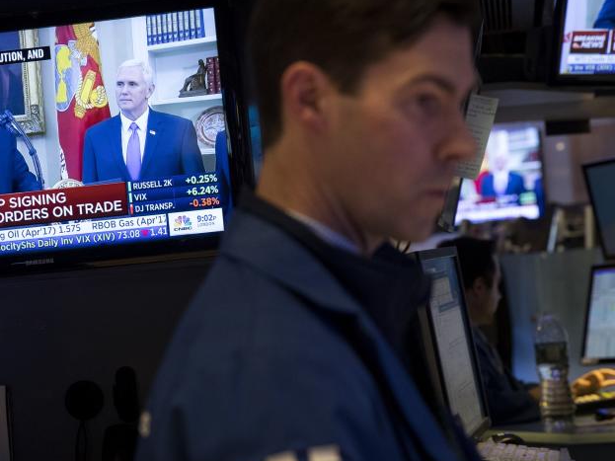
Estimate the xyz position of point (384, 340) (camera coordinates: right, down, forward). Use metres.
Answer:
(0.06, 0.09, 0.85)

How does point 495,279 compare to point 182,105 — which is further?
point 495,279

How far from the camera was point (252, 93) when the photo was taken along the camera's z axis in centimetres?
230

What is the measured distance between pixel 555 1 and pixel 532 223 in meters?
3.92

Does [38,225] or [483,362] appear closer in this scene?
[38,225]

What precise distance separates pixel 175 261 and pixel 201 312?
158cm

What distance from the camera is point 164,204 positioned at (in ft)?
7.47

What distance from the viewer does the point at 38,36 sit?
7.57 feet

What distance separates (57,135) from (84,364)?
0.58 meters

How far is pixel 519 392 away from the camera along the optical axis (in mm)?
3922

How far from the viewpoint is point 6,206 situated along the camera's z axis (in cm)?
228

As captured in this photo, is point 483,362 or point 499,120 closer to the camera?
point 483,362

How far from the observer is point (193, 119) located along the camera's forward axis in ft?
7.48

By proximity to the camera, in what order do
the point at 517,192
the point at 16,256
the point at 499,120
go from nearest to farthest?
the point at 16,256 < the point at 499,120 < the point at 517,192

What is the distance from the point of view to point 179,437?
2.42 feet

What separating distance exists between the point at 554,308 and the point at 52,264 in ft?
12.4

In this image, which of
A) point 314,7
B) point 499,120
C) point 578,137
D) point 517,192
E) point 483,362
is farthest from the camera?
point 578,137

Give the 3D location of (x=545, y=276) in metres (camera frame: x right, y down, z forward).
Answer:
(1.26, 0.25, 5.60)

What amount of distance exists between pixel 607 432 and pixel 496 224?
4716mm

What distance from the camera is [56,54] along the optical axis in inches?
90.6

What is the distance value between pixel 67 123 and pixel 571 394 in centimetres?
262

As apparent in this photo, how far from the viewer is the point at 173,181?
2.28 meters

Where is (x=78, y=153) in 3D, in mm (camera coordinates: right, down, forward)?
(-507, -171, 2281)
